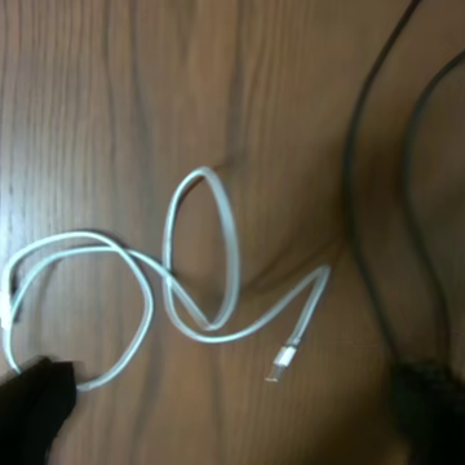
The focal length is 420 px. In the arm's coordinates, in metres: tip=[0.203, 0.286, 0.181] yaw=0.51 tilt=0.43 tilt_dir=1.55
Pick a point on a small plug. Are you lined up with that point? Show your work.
Small plug: pixel (282, 361)
Where the gripper would land: (169, 258)
Offset right in the picture ~ 0.081 m
Offset up in the picture ~ -0.077 m
Picture right, in the arm's axes = (cos(yaw), sin(yaw)) = (cos(0.51), sin(0.51)) = (0.873, 0.488)
Picture up, in the arm's axes = (-sin(yaw), cos(yaw)) = (-0.488, 0.873)
Move = offset right * picture right + offset up * picture up = 0.081 * (0.873, 0.488) + (-0.077) * (-0.488, 0.873) = (0.108, -0.028) m
Goal = tip + move = (0.203, 0.286) + (0.108, -0.028) = (0.311, 0.258) m
Distance to move = sqrt(0.108**2 + (-0.028)**2) = 0.112 m
Lined up (within 0.02 m)? 0.112 >= 0.02, so no
